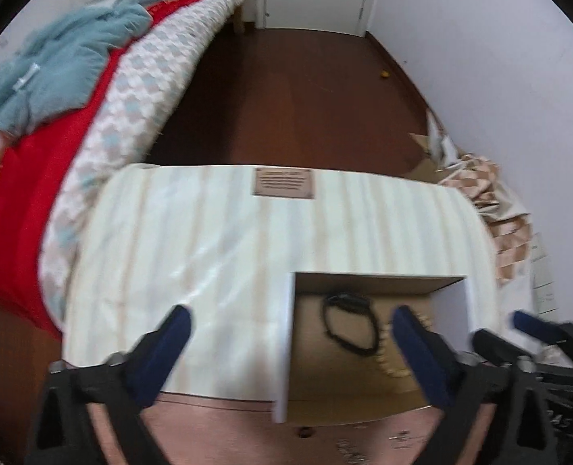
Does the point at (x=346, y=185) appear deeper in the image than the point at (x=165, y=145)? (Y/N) N
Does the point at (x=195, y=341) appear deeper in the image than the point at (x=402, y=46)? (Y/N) N
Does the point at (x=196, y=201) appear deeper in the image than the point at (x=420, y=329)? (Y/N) Y
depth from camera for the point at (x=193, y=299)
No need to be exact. 24cm
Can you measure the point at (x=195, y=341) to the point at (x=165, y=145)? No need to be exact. 94cm
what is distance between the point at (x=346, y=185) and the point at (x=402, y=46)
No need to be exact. 160cm
